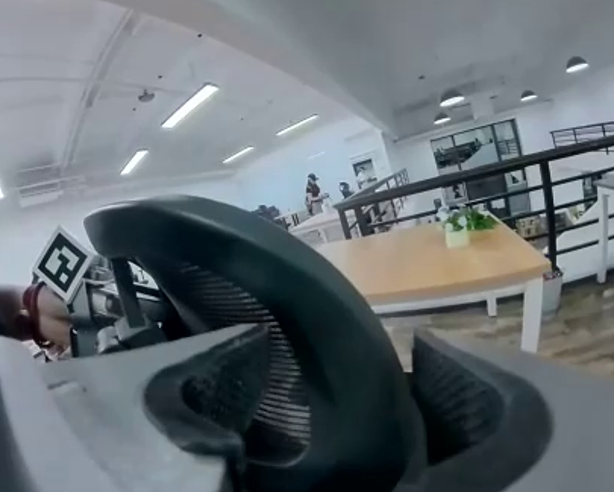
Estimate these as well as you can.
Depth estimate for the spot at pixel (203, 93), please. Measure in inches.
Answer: I'd estimate 96.7 in.
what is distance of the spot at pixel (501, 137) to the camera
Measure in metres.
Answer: The depth is 5.184 m.
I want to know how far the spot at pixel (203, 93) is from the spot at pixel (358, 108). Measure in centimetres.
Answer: About 216.4 cm, straight-line.
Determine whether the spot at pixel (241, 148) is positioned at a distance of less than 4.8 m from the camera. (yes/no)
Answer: no
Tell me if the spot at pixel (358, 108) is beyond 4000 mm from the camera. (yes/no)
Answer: no
